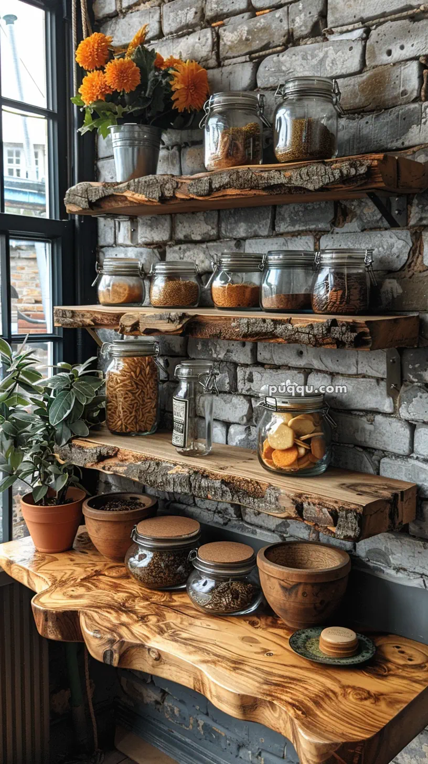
which nearer the glass jar filled with grain at pixel column 132, row 386 or the clay pot at pixel column 303, row 581 = The clay pot.
Euclidean the small glass jar of seeds at pixel column 307, row 119–the green ceramic plate at pixel column 315, row 654 = 2.9 ft.
depth of the orange flower bouquet = 6.3 ft.
measured distance the painted white brick at pixel column 312, row 61 to the point at column 299, row 600 = 3.2 ft.
